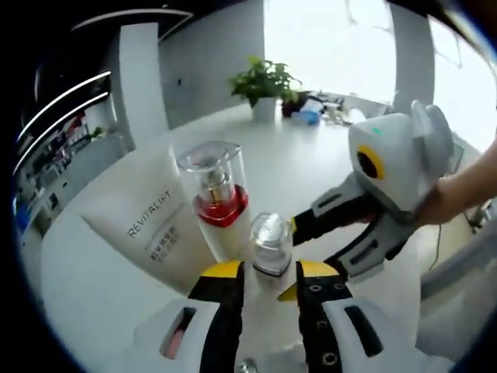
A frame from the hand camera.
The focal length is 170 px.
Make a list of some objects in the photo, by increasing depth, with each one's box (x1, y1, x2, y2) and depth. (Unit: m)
- red and clear bottle: [177, 141, 252, 261], 0.103 m
- green potted plant: [229, 56, 301, 123], 0.685 m
- blue plastic object: [297, 111, 320, 125], 0.712 m

